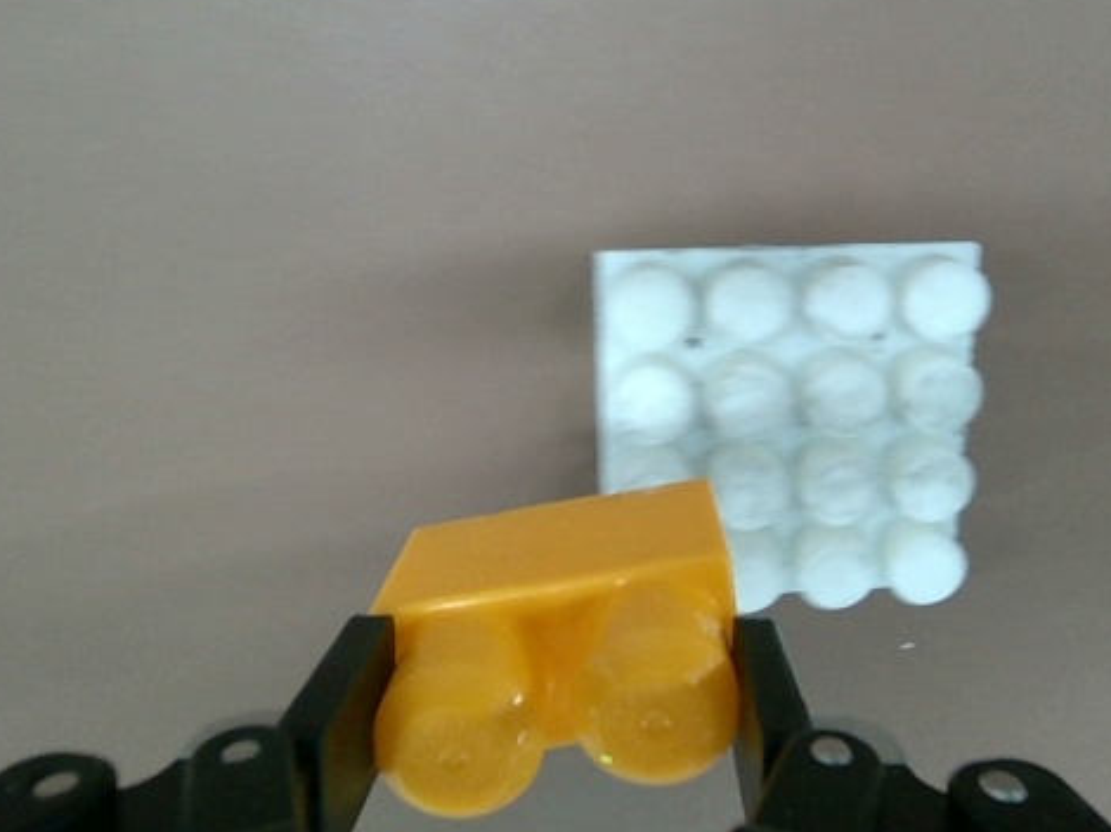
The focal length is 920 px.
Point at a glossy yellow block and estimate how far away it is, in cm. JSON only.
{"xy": [561, 622], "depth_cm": 15.3}
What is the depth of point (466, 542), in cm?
17.5
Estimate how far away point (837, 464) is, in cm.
31.0
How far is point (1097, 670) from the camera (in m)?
0.357
